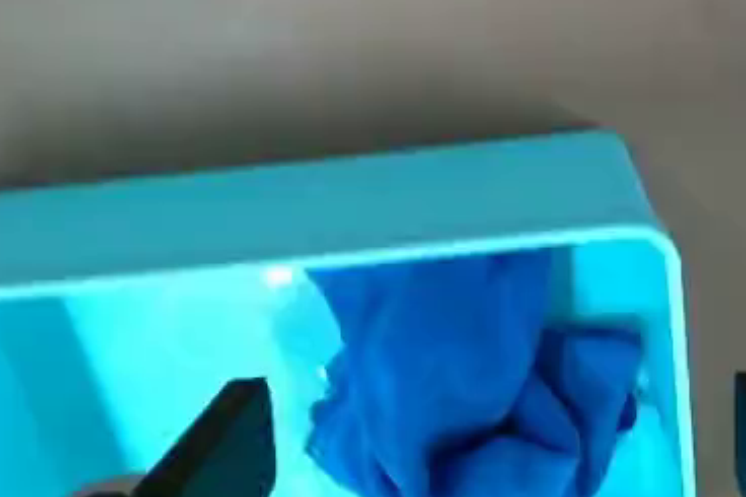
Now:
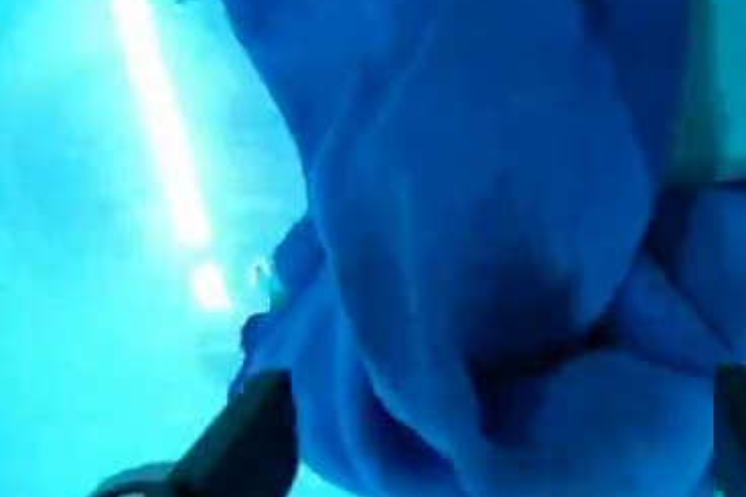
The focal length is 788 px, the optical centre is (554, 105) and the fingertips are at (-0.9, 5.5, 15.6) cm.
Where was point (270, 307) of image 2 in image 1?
[328, 397]
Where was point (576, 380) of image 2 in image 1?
[488, 454]
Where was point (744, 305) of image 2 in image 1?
[598, 399]
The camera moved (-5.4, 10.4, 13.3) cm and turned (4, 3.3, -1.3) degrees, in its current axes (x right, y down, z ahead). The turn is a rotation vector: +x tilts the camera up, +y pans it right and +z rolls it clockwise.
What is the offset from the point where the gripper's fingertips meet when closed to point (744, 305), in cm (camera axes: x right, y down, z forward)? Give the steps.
In image 1: (598, 399)
Lens distortion: small
With the camera's turn undone = (598, 399) rotated by (-4, -3.3, 1.3) degrees = (546, 463)
Disparity in x = 546 - 744 = -198 px
Pixels from centre = 546 - 554 = -8 px
Depth = (focal length × move right - pixels from centre × move ahead) / disparity = (788 × (-5.4) - (-8) × 13.3) / (-198) = (-4255.2 - (-106.4)) / (-198) = -4148.8 / (-198) = 21.0 cm
Right of the camera = (x - centre x) × depth / focal length = (744 - 554) × 21.0 / 788 = 5.1 cm
Down from the camera = (y - centre y) × depth / focal length = (305 - 105) × 21.0 / 788 = 5.3 cm
From the fingertips = (right, down, depth) - fingertips = (5.1, 5.3, 21.0) - (-0.9, 5.5, 15.6) = (6.0, -0.2, 5.4) cm
If I closed now, would that point be between the fingertips? no
